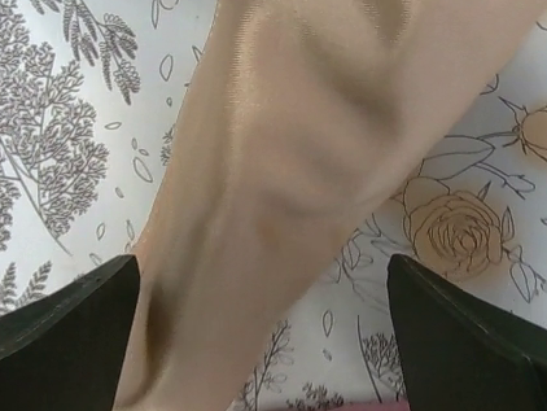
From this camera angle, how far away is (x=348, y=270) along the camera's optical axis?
16.7 cm

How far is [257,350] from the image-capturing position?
150mm

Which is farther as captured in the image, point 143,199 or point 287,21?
point 143,199

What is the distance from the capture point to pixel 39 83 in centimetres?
20.3

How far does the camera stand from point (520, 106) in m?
0.14

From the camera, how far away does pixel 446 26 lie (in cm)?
11.6

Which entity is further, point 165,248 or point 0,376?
point 165,248

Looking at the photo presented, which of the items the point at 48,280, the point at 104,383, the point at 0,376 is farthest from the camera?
the point at 48,280

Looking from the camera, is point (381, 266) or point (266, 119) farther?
point (381, 266)

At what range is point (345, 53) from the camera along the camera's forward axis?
0.12 meters

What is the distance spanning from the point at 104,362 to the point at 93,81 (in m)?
0.12

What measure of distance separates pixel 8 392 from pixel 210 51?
0.303ft

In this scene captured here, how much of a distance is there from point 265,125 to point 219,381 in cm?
7.5

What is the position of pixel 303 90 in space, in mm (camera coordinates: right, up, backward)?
(7, 28, -122)

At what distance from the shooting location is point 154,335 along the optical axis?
0.14 meters

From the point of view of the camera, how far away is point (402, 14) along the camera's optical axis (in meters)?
0.12

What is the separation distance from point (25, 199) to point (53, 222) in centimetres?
1.8

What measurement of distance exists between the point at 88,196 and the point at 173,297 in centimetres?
8.3

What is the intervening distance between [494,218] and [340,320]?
0.06m

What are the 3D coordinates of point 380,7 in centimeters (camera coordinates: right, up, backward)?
(2.5, 4.6, -11.7)

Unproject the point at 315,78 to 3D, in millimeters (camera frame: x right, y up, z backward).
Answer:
(10, 30, -121)

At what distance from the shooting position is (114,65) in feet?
0.62

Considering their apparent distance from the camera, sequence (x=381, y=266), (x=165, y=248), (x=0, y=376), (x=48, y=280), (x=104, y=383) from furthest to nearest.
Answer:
1. (x=48, y=280)
2. (x=381, y=266)
3. (x=165, y=248)
4. (x=104, y=383)
5. (x=0, y=376)
